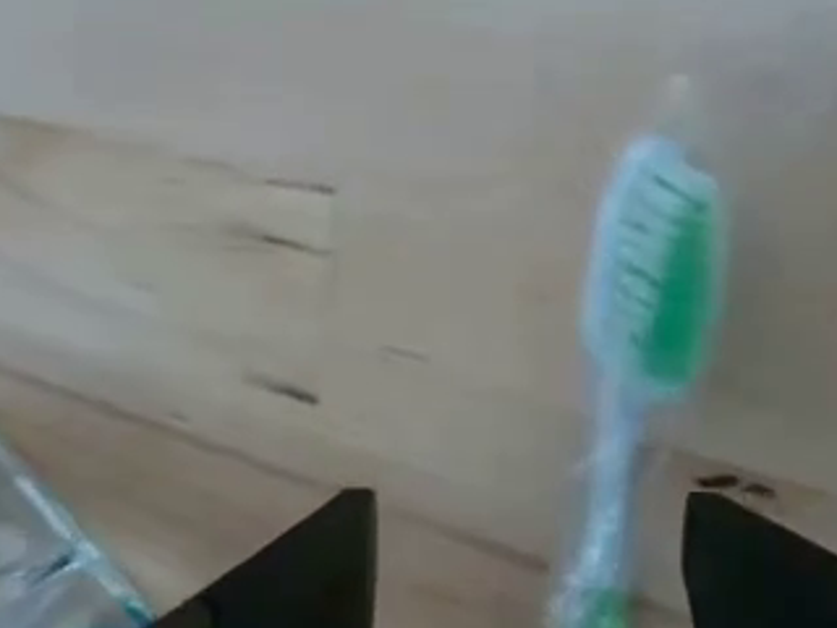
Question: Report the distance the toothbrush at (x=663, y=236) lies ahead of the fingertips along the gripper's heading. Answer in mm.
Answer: 16mm.

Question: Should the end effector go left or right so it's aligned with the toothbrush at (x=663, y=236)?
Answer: Right.

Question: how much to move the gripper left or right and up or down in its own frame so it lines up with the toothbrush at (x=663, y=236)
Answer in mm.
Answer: Right by 17mm; up by 34mm.

